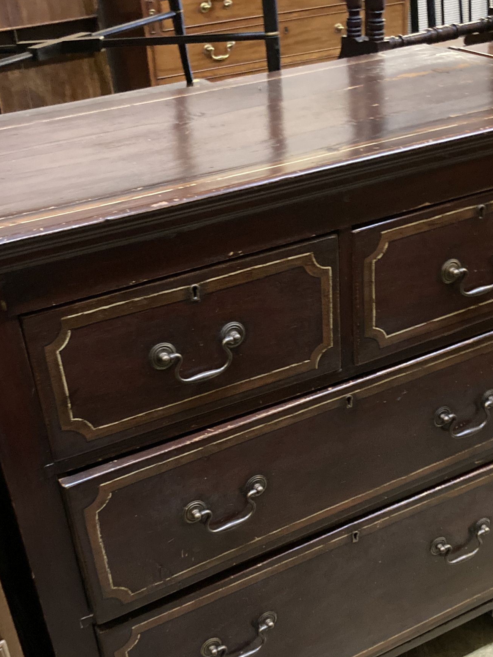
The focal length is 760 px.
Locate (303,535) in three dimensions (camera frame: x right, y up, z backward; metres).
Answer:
(0.08, -0.29, -1.03)

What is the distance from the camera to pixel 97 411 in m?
0.81

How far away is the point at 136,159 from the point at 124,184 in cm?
10

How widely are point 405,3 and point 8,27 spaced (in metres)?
1.73

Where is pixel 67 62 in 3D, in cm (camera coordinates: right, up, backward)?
(-79, 117, -342)

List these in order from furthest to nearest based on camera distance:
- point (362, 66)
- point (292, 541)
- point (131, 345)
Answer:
1. point (362, 66)
2. point (292, 541)
3. point (131, 345)

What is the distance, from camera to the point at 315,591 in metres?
1.07

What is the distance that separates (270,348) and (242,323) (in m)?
0.05

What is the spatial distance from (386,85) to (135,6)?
2.27 metres

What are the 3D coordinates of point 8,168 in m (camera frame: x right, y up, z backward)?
(-0.28, 0.19, -0.91)

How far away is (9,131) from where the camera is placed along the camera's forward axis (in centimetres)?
108

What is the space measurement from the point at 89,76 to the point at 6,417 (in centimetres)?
299

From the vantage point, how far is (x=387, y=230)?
898mm

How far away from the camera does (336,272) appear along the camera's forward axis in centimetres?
89

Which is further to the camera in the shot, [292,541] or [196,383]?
[292,541]

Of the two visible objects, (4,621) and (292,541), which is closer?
(4,621)

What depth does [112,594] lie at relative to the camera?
0.91 metres

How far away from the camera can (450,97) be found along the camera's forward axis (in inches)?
40.9

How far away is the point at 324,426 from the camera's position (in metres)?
0.97

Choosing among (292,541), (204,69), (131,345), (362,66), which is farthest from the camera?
(204,69)

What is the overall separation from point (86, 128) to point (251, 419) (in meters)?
0.47

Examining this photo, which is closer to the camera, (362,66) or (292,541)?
(292,541)

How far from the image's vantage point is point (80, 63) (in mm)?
3446
